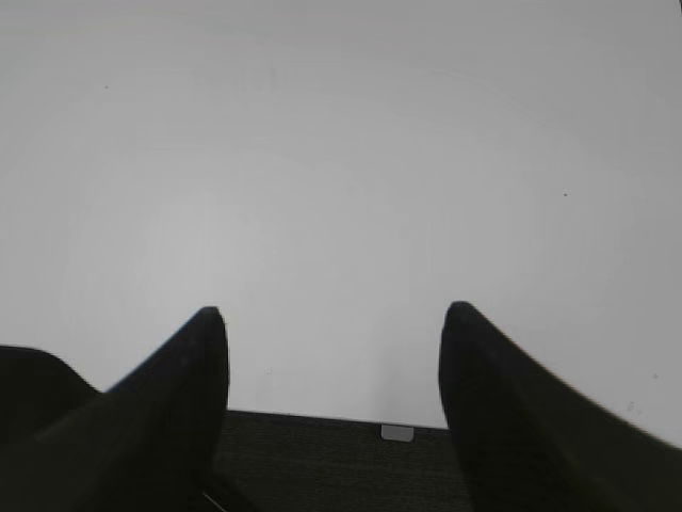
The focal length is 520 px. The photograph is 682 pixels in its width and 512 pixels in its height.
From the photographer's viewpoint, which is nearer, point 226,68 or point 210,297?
point 210,297

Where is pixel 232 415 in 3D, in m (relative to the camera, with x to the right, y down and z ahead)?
(-0.062, 0.101, 0.295)

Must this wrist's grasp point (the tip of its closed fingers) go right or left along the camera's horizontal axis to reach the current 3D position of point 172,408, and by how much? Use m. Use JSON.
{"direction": "left", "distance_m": 0.026}

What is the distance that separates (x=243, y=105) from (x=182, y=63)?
5.7 centimetres

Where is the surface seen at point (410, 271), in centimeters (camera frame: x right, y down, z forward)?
(4.3, 2.2, 32.8)

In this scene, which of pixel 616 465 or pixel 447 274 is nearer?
pixel 616 465

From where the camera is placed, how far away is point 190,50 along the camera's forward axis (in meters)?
0.384

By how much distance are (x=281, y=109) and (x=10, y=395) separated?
9.36 inches

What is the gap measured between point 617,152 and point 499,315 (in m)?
0.152

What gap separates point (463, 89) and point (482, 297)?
156mm

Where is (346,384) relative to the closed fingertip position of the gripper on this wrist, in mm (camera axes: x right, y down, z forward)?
(3, 60, 180)

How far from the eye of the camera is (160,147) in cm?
35.2

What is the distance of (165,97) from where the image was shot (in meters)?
0.368

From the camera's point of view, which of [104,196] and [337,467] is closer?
[104,196]

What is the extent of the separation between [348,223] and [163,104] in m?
0.156

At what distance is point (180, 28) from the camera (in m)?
0.392

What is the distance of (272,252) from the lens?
1.075ft

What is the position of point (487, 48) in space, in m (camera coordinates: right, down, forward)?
(0.109, -0.142, 0.398)

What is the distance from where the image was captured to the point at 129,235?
32.8 centimetres

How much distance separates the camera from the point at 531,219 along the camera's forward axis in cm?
34.6

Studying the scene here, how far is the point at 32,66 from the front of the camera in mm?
372

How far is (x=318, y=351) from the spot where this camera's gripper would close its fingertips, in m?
0.191

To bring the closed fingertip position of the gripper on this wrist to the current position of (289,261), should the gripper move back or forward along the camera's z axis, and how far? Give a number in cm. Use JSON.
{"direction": "forward", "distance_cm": 20.5}

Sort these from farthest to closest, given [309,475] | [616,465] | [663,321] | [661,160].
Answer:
[309,475] > [661,160] > [663,321] > [616,465]

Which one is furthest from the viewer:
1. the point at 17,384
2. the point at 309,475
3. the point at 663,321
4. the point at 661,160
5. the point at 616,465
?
the point at 309,475

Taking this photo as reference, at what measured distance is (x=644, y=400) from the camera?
1.004 feet

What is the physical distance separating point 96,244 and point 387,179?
0.189 meters
